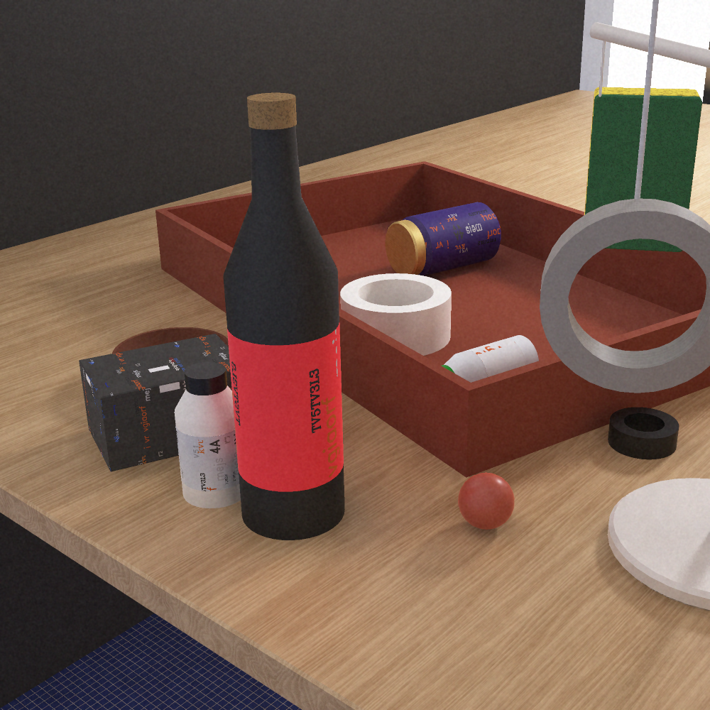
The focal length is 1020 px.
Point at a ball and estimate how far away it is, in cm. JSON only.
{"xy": [485, 500], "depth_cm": 70.6}
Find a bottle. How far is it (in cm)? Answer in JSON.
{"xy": [207, 438], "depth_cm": 73.7}
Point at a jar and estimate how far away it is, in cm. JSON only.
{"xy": [443, 239], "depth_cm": 117.1}
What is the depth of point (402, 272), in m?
1.19
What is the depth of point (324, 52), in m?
1.69
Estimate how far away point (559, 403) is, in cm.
82.4
